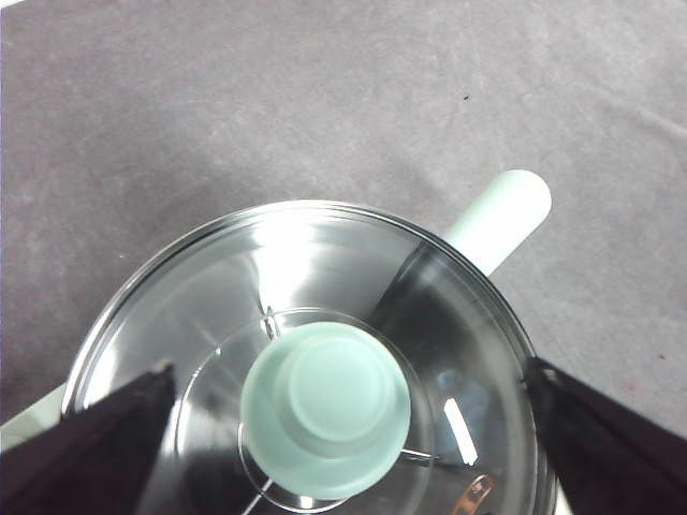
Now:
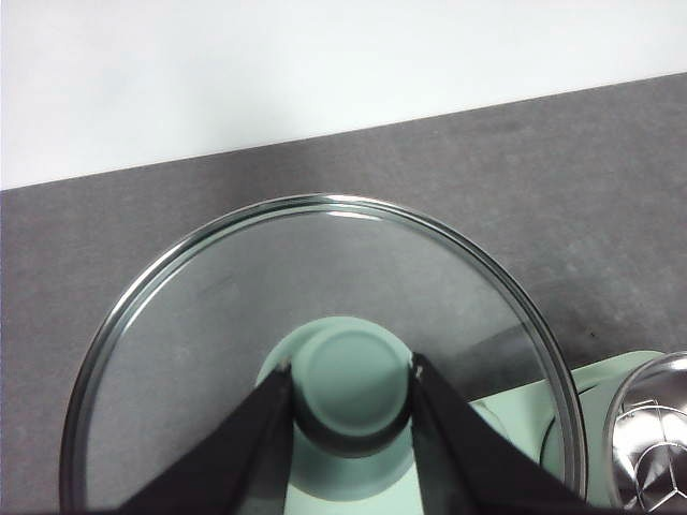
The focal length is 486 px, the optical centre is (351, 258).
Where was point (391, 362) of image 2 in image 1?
moved
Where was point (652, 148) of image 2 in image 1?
out of view
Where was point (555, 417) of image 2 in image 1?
moved
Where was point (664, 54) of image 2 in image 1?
out of view
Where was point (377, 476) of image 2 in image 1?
moved
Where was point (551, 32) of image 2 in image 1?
out of view
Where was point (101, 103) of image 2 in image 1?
out of view
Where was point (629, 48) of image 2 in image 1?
out of view
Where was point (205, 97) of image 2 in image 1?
out of view
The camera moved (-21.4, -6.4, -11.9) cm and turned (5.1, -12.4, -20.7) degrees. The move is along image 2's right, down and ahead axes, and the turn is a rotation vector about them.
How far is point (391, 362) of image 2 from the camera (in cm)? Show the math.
Match in image 1: it moved, so can't triangulate
Estimated depth: about 11.5 cm
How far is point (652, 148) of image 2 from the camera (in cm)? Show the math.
Match in image 1: out of view, so can't triangulate
Estimated depth: about 57.7 cm
